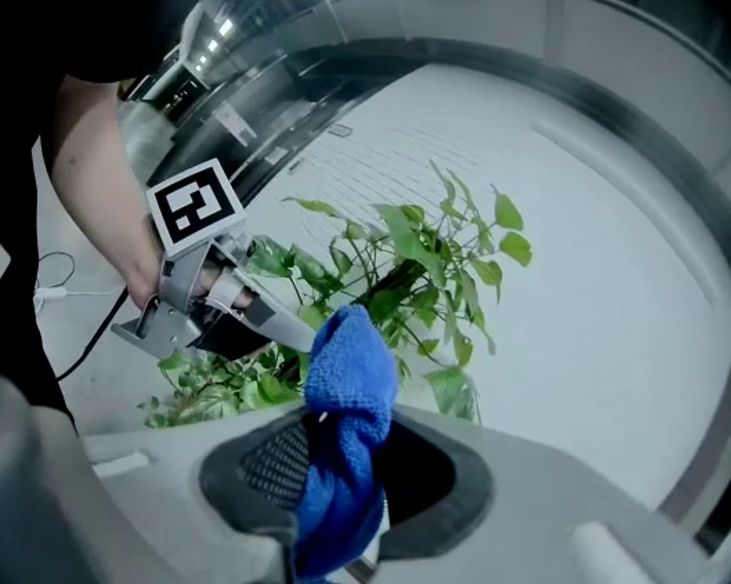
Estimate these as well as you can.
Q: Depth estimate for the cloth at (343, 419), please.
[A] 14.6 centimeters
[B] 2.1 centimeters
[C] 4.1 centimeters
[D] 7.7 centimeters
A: D
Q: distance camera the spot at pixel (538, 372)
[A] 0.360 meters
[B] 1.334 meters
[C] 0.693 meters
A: C
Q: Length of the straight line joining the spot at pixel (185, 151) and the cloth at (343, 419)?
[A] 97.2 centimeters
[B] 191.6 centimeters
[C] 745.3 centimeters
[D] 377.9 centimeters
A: D
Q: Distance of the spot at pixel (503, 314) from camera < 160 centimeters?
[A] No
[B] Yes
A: B
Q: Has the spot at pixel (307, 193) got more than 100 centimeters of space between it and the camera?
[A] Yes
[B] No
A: A
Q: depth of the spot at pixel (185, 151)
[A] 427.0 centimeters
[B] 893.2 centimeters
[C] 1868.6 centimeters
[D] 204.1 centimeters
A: D
